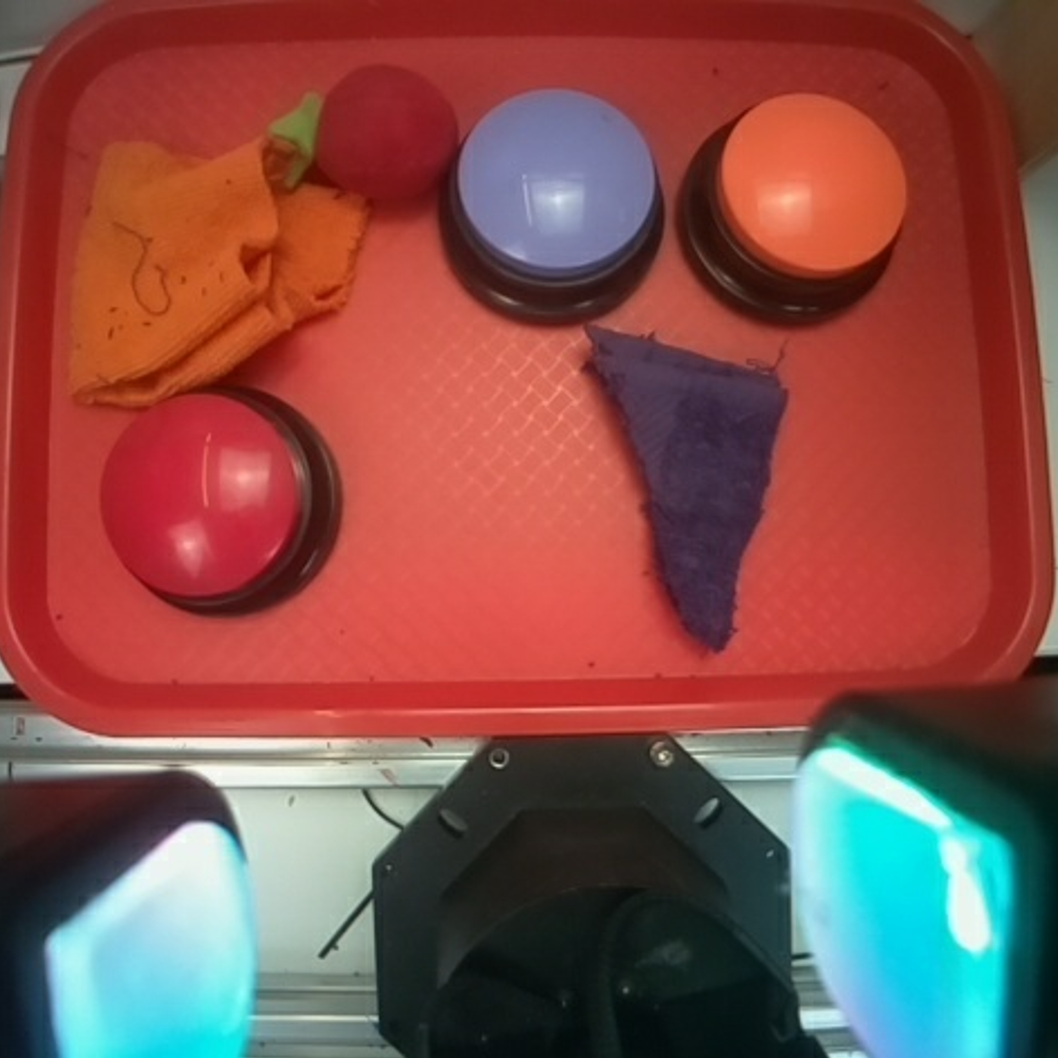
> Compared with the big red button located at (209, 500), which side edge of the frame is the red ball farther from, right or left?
Left.
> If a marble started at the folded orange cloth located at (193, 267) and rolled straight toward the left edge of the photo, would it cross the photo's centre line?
No.
